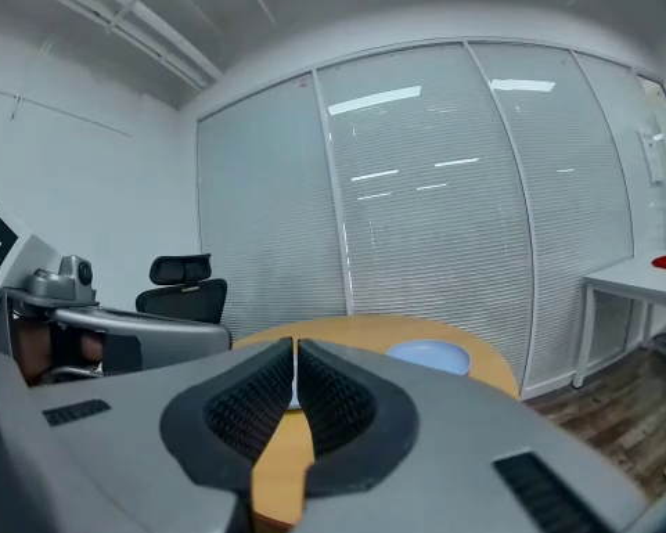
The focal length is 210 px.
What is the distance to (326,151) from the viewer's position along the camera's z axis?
122.9cm

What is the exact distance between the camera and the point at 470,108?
3.443ft

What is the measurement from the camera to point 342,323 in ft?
3.572

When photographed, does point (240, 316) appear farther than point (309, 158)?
Yes

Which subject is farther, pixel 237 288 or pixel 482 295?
pixel 237 288

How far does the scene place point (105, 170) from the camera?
817mm

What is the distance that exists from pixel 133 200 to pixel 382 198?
1.719m

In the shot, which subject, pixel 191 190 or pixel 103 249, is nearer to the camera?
pixel 103 249

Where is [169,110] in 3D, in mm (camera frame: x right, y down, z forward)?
(-1515, -1478, 1277)

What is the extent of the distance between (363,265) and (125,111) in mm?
2185

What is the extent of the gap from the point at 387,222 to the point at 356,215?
0.184 m

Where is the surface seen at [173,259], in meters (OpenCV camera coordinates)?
(-0.788, -0.014, 0.866)

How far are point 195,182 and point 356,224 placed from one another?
1.349 metres

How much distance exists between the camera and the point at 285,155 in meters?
1.280

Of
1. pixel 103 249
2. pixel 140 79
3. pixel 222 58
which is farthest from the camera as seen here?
pixel 222 58

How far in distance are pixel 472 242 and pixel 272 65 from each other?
195.1cm

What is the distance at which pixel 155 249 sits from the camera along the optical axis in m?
1.199

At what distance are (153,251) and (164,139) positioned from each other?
3.408 ft

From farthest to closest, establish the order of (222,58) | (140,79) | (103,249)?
(222,58) → (140,79) → (103,249)

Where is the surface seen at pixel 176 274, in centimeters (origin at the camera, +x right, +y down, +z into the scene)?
(-78.8, 6.5, 89.4)

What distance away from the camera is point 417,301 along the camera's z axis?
4.054 ft

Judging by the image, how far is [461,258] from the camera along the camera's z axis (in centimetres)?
117.0

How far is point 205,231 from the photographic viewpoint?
1454mm
